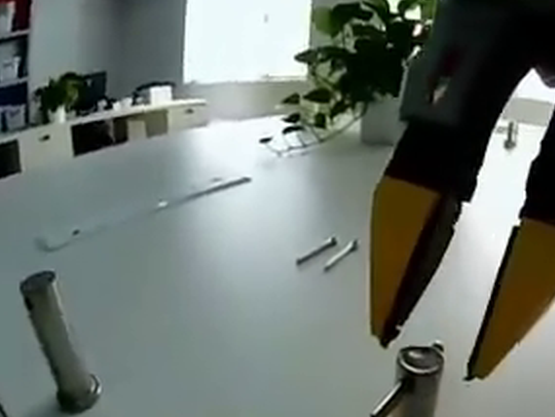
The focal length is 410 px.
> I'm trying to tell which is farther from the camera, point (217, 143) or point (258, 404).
point (217, 143)
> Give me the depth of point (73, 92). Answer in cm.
285.8
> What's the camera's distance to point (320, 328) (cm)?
22.9
